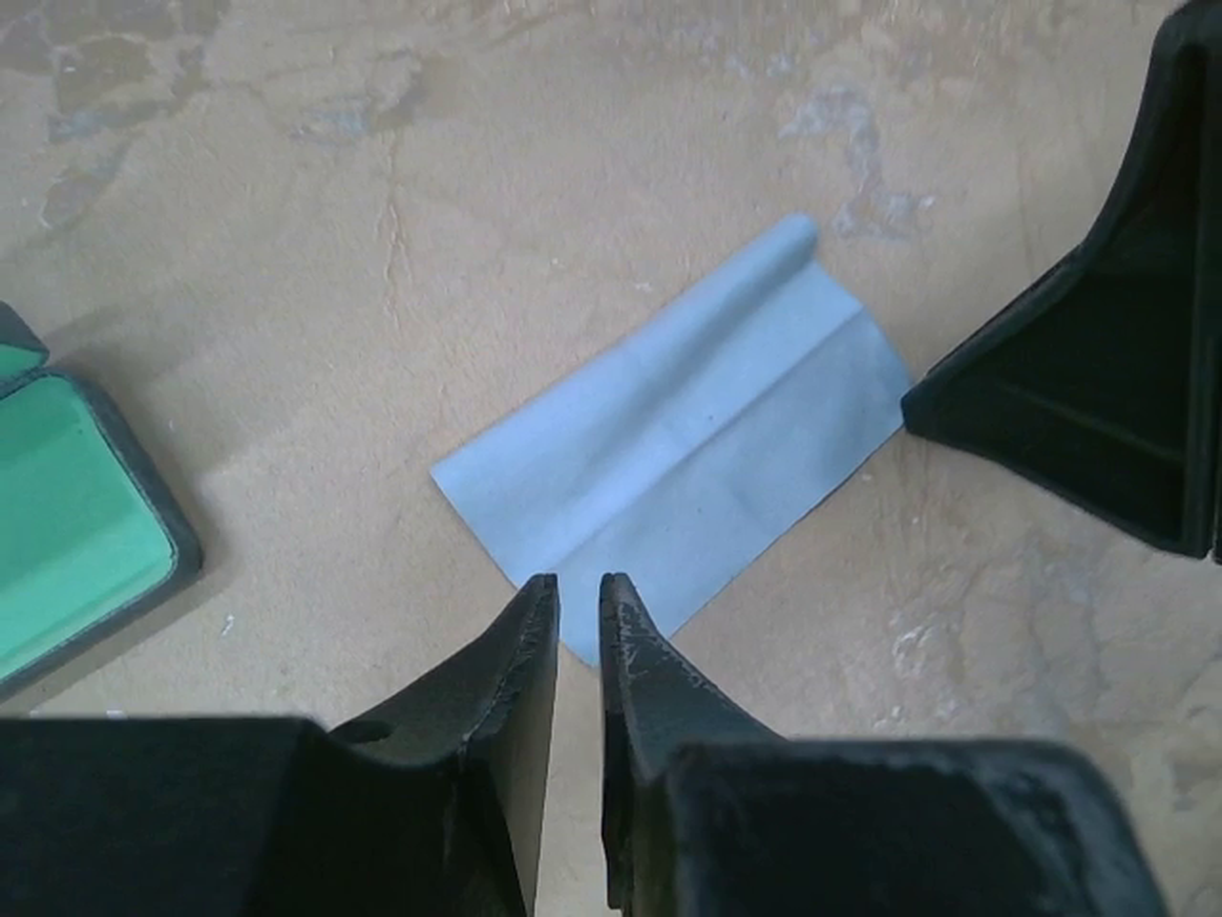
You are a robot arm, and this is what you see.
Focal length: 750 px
The estimated width of the light blue cloth at pixel (663,463) is 3.0in.
The 3D distance between the light blue cloth at pixel (663,463) and the lid at pixel (23,352) comes to 6.5in.
The true length of the light blue cloth at pixel (663,463), not its pixel size, is 5.4in.
The distance from the camera to the light blue cloth at pixel (663,463) is 8.8in.
